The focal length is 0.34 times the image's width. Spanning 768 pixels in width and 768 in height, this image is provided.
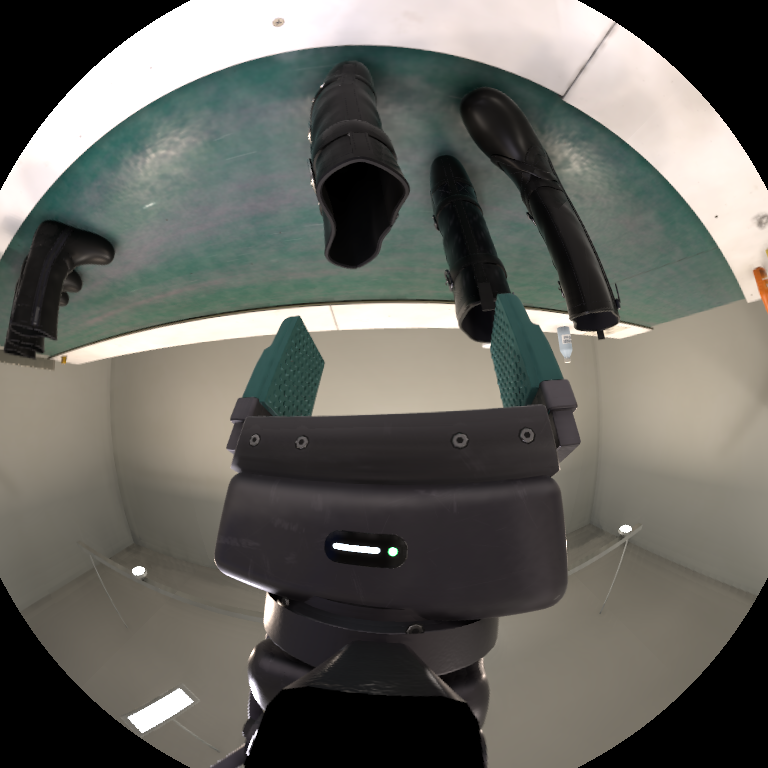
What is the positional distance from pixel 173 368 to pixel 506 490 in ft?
8.979

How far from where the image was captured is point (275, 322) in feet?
2.832

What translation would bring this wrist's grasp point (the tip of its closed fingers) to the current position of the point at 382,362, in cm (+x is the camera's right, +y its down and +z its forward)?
(-2.0, -14.4, 192.4)

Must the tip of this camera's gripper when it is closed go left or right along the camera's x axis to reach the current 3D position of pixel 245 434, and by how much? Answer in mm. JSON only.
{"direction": "left", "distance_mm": 53}

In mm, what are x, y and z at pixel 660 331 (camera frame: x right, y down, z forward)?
(2488, -472, 1334)

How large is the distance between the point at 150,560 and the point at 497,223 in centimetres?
368.9

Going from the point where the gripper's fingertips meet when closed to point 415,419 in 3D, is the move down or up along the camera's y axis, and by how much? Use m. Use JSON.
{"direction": "down", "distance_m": 0.036}

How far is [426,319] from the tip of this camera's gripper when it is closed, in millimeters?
864

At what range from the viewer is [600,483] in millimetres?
2093

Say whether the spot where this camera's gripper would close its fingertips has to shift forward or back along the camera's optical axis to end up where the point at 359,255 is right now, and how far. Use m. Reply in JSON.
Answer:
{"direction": "forward", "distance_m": 0.076}

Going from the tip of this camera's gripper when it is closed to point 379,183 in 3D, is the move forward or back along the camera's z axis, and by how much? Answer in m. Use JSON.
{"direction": "forward", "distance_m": 0.029}

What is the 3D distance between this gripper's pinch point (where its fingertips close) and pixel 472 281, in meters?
0.113

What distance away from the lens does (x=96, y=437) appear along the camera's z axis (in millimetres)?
1496

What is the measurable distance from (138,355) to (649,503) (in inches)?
211.46

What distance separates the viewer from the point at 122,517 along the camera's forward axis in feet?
5.299

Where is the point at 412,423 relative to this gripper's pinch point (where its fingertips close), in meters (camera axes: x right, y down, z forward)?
(0.000, 0.037, -0.061)

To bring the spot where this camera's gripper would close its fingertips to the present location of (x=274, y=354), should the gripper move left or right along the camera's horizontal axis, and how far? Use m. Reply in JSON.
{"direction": "left", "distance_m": 0.056}

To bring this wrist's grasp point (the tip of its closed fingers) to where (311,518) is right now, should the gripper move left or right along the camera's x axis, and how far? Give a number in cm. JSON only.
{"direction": "left", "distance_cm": 2.6}

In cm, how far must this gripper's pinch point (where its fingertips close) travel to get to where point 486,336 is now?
21.4

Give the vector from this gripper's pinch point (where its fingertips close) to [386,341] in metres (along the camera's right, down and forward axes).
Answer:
(0.012, -0.315, 1.938)
